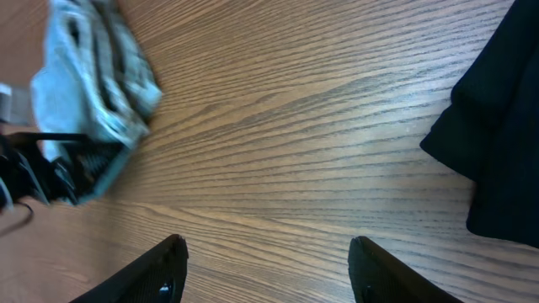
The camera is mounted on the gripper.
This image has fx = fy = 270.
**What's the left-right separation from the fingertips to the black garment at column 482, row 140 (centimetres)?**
Right: 12.7 centimeters.

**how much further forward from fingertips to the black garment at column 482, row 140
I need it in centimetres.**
7.7 centimeters.

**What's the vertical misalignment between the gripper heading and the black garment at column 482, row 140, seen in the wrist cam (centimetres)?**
Up: 1.0 centimeters.

